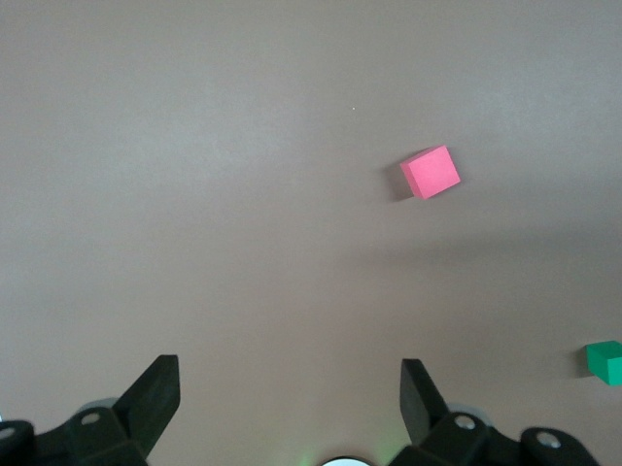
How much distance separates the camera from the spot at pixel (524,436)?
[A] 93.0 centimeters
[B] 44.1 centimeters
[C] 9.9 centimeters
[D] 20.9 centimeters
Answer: C
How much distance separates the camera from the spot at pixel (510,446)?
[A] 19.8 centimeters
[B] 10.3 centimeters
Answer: B
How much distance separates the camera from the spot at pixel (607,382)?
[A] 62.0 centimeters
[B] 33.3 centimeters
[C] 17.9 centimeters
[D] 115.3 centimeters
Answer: A
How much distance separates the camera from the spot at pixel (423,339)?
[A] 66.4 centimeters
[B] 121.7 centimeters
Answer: A
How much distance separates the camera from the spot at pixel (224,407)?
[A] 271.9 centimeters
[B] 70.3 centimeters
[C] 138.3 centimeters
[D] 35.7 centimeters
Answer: B
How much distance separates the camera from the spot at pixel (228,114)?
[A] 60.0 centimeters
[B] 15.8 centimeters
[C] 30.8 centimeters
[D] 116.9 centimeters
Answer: A
